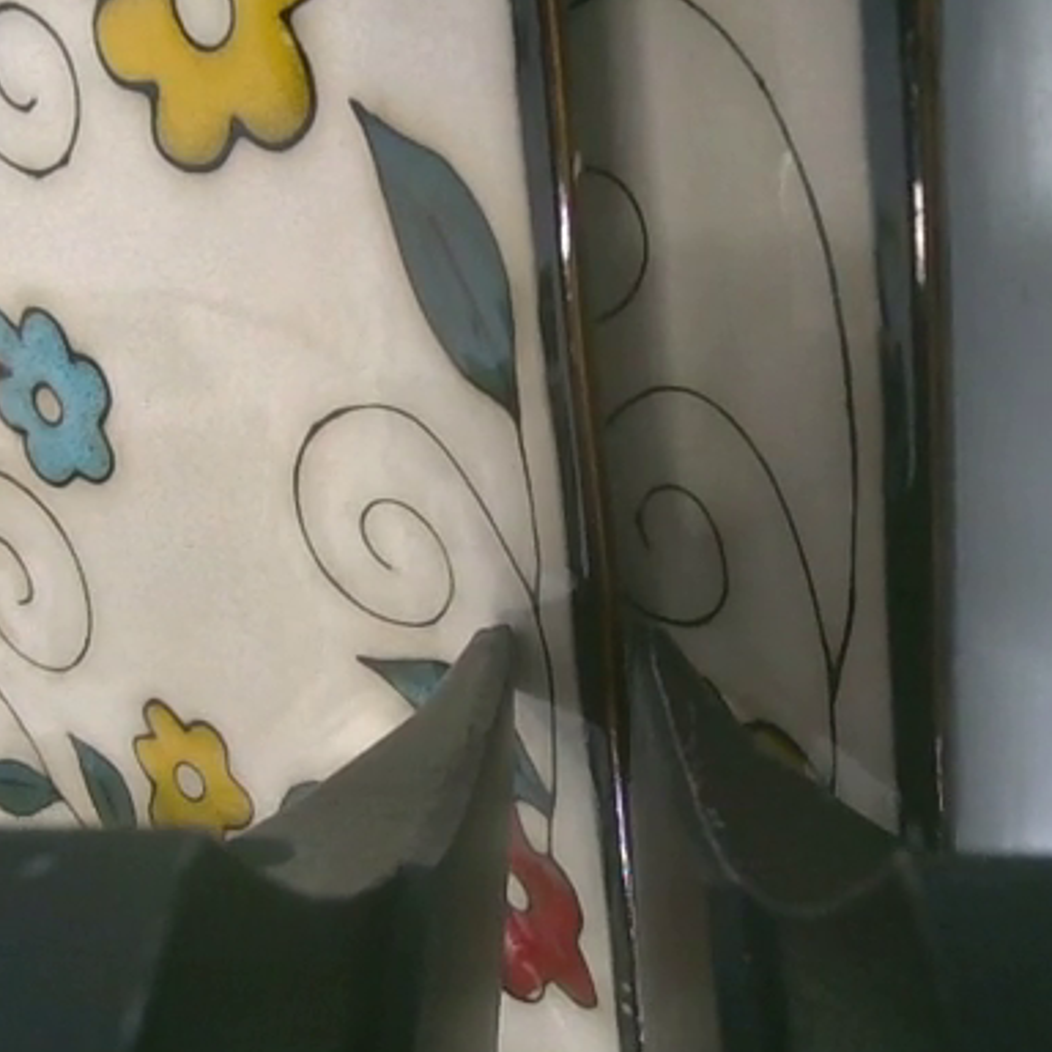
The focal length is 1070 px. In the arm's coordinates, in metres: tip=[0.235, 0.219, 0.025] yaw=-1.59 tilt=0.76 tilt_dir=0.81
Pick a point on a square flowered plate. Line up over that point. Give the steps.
Square flowered plate: at (135, 209)
Going straight down, the gripper lands at: (571, 663)
Gap right in the image ~ -0.075 m
Gap up in the image ~ 0.058 m
Image right, in the arm's axes = (cos(yaw), sin(yaw)) = (cos(-1.59), sin(-1.59)) = (-0.019, -1.000)
Image up, in the arm's axes = (-sin(yaw), cos(yaw)) = (1.000, -0.019)
Move = gap right * image right + gap up * image up = -0.075 * (-0.019, -1.000) + 0.058 * (1.000, -0.019) = (0.059, 0.074) m
New position = tip + move = (0.235, 0.219) + (0.059, 0.074) = (0.294, 0.293) m
Length of the move = sqrt(0.059**2 + 0.074**2) = 0.095 m
Lined up before moving (within 0.02 m)? 0.095 >= 0.02, so no
